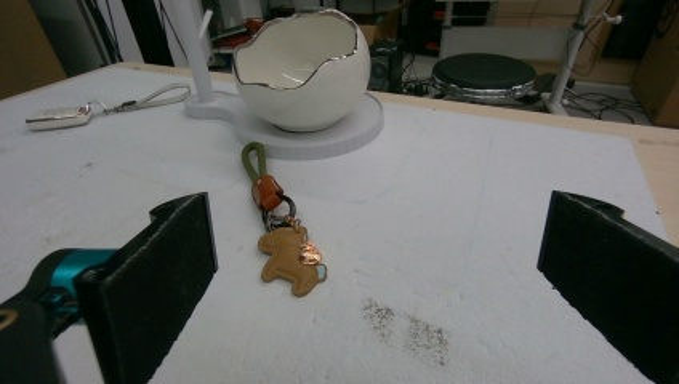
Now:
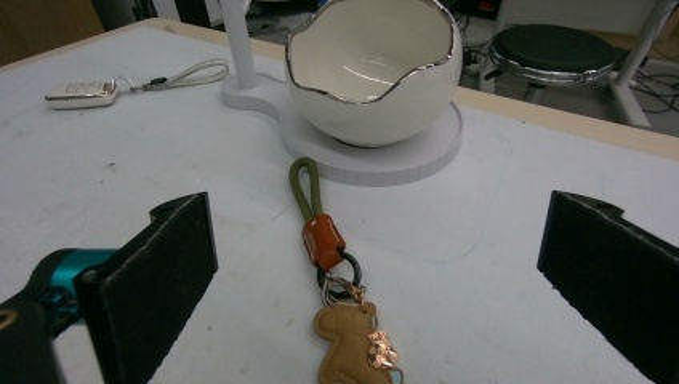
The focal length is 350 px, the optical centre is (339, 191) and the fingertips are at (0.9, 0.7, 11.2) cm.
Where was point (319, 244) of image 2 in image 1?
[263, 193]
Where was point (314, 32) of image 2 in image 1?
[256, 47]
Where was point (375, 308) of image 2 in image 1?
[306, 230]
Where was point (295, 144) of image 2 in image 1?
[246, 135]
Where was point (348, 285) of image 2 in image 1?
[285, 217]
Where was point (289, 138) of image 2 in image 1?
[241, 131]
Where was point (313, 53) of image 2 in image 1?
[257, 64]
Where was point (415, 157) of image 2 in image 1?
[342, 134]
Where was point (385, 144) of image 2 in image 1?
[318, 128]
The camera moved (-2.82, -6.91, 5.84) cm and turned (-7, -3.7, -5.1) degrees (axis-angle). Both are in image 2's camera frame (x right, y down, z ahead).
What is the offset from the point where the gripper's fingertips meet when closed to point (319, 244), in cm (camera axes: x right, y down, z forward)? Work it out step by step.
Same point in image 1: (263, 193)
Lens distortion: small
Corrected for the turn = (263, 193) rotated by (7, 3.7, 5.1) degrees = (288, 145)
Parallax in y = 145 - 244 = -99 px
Pixels from centre = 145 - 191 = -46 px
Depth = (focal length * move down - pixels from centre * move ahead) / parallax = (350 * (-6.91) - (-46) * 5.84) / (-99) = (-2418.5 - (-268.64)) / (-99) = -2149.86 / (-99) = 21.7 cm
Right of the camera = (x - centre x) * depth / focal length = (319 - 339) * 21.7 / 350 = -1.2 cm
Down from the camera = (y - centre y) * depth / focal length = (244 - 191) * 21.7 / 350 = 3.3 cm
From the fingertips = (right, down, depth) - fingertips = (-1.2, 3.3, 21.7) - (0.9, 0.7, 11.2) = (-2.1, 2.6, 10.5) cm
Between the fingers? no
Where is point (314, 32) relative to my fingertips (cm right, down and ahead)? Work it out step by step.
Same point in image 1: (256, 47)
Lens distortion: small
Corrected for the turn = (256, 47) rotated by (7, 3.7, 5.1) degrees = (291, -10)
Parallax in y = -10 - 32 = -42 px
Pixels from centre = -10 - 191 = -201 px
Depth = (focal length * move down - pixels from centre * move ahead) / parallax = (350 * (-6.91) - (-201) * 5.84) / (-42) = (-2418.5 - (-1173.84)) / (-42) = -1244.66 / (-42) = 29.6 cm
Right of the camera = (x - centre x) * depth / focal length = (314 - 339) * 29.6 / 350 = -2.1 cm
Down from the camera = (y - centre y) * depth / focal length = (32 - 191) * 29.6 / 350 = -13.4 cm
From the fingertips = (right, down, depth) - fingertips = (-2.1, -13.4, 29.6) - (0.9, 0.7, 11.2) = (-3.0, -14.1, 18.4) cm
Between the fingers? no
